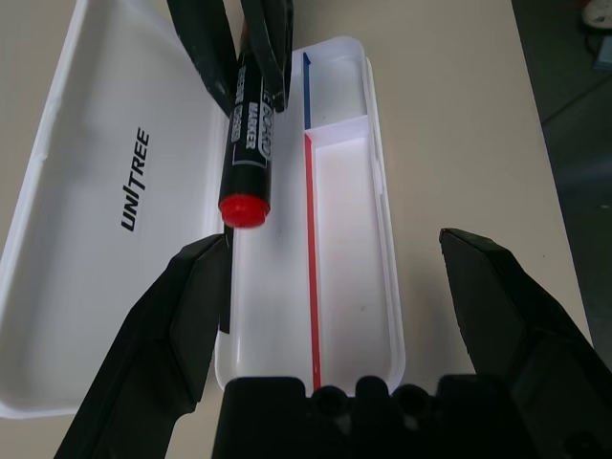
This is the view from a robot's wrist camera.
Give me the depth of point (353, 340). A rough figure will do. 17 centimetres
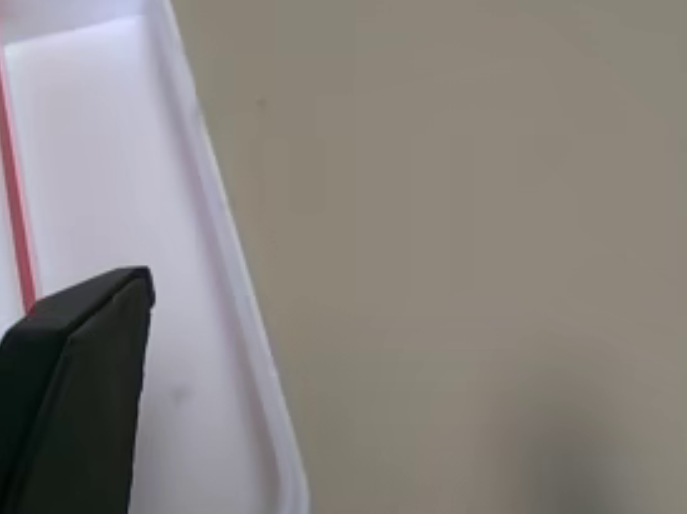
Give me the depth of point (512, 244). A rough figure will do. 19 centimetres
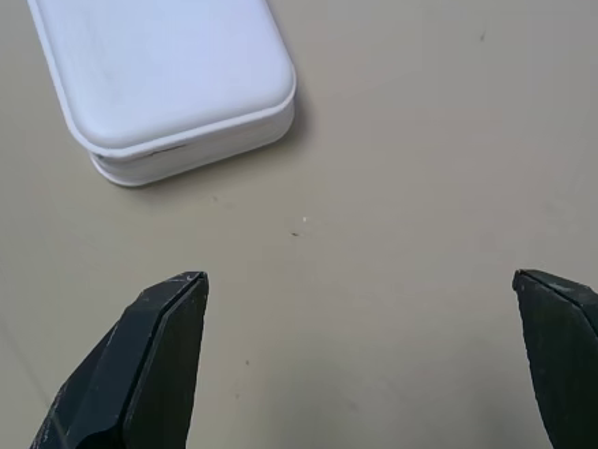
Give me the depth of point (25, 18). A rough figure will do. 25 centimetres
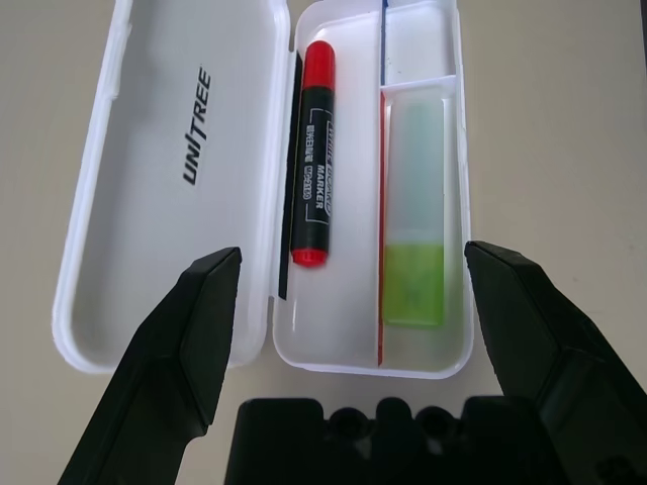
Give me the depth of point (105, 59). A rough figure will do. 14 centimetres
